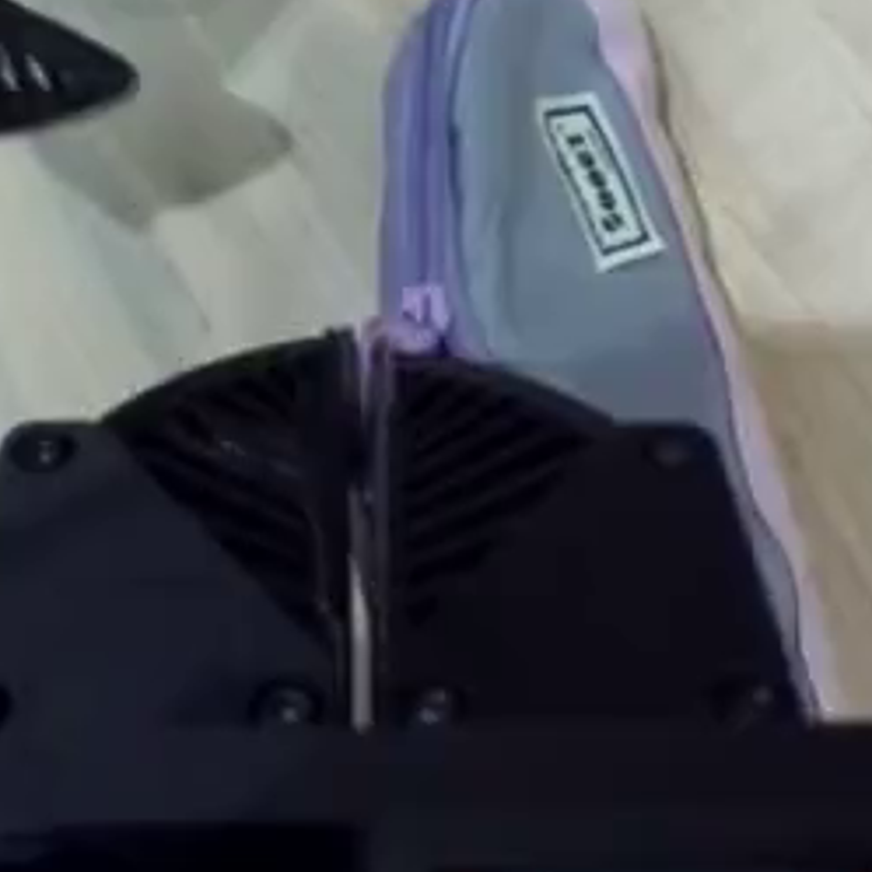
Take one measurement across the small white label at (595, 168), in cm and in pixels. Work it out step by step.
Physical span: about 3.9 cm
Edges: (566, 94), (632, 260)
Apparent span = sqrt((632 - 566)^2 + (260 - 94)^2) = 179 px
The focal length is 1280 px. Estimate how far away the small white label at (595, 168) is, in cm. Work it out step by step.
Depth = focal length * physical span / apparent span = 1280 * 3.9 / 179 = 27.9 cm
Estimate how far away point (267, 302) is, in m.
0.367
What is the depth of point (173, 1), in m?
0.382
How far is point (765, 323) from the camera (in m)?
0.325
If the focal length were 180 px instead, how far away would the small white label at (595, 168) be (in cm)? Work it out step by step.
Depth = focal length * physical span / apparent span = 180 * 3.9 / 179 = 3.9 cm
